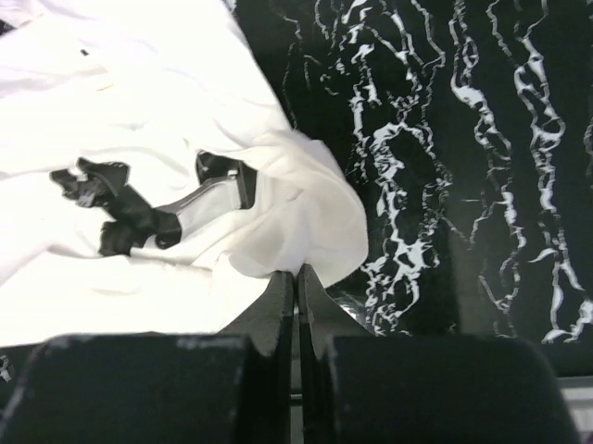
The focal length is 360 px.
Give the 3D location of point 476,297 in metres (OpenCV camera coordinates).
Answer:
(0.162, 0.066, 0.330)

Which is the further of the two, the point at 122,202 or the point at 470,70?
the point at 122,202

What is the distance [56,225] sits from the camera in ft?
1.203

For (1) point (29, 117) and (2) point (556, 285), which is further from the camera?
(1) point (29, 117)

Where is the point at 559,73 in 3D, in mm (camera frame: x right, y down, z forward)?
(227, -134, 314)

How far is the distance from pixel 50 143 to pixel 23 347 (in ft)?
0.707

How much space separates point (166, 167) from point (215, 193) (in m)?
0.055

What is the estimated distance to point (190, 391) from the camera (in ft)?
0.103

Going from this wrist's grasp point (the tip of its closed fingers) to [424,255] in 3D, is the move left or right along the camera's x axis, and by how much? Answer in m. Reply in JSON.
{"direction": "right", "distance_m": 0.116}

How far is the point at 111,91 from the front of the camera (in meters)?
0.354

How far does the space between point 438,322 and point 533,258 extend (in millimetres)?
102

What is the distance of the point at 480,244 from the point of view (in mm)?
328

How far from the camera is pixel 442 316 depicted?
0.334 meters

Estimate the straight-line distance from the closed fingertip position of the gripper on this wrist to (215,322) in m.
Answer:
0.221

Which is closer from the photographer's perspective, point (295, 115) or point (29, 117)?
point (295, 115)

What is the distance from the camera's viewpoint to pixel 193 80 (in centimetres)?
33.3

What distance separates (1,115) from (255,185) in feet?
0.895

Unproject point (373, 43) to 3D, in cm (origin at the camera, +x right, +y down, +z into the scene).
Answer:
(6.7, -16.6, 32.9)

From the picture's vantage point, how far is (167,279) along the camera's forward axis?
0.356 meters

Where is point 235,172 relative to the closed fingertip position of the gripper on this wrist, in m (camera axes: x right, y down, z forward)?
(-0.060, -0.070, 0.197)

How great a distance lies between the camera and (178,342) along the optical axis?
0.035 metres

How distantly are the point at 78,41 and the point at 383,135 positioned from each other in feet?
1.014

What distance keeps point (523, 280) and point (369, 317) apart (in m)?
0.143

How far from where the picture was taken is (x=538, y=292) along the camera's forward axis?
0.325m

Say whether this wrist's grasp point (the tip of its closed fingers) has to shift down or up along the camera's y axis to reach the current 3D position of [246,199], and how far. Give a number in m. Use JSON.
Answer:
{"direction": "up", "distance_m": 0.045}
